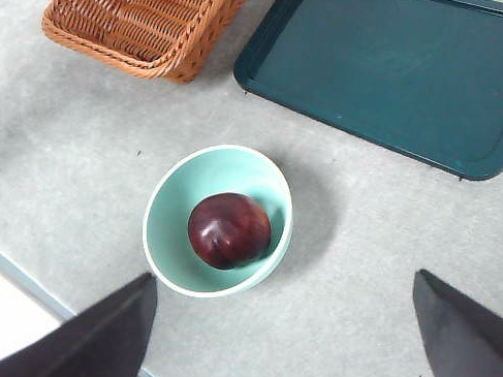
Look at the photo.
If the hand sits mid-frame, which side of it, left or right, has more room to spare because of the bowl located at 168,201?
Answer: right
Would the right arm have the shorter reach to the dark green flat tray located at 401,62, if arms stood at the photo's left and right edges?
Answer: yes
